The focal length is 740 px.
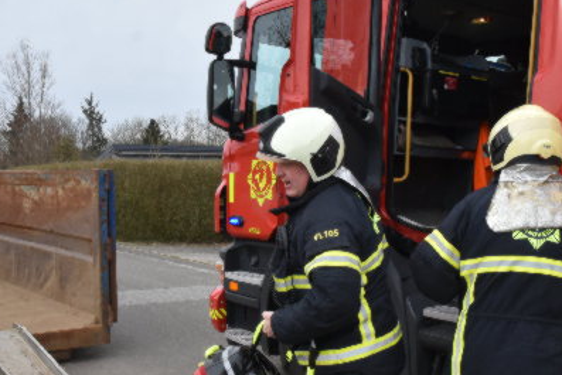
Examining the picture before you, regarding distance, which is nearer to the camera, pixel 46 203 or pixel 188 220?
pixel 46 203

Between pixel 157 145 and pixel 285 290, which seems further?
pixel 157 145

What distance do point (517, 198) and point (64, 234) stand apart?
470cm

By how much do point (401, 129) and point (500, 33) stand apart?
136 centimetres

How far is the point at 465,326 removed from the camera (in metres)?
2.36

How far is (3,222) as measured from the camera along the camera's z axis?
7.38 m

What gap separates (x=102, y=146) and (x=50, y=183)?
37.7 m

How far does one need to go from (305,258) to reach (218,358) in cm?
52

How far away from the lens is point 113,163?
56.8 feet

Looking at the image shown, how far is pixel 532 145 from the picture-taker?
2345 mm

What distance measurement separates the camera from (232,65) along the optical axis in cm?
450

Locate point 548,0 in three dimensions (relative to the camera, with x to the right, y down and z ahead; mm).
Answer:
(1109, -773, 3069)

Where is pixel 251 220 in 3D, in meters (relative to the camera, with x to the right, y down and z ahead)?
(-0.18, 0.20, 4.63)

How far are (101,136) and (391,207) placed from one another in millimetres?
42145

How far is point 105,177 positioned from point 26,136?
88.4ft

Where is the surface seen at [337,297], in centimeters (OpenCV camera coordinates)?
(18, 35, 234)

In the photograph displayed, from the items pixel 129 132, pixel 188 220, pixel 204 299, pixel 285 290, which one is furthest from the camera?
pixel 129 132

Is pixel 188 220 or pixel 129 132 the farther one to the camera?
pixel 129 132

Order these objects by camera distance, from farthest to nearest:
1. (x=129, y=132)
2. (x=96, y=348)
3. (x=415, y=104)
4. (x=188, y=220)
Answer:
(x=129, y=132)
(x=188, y=220)
(x=96, y=348)
(x=415, y=104)

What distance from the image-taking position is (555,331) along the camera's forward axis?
88.0 inches

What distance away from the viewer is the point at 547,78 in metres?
3.02

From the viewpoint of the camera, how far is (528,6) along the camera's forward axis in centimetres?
473

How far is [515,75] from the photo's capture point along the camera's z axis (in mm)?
4927
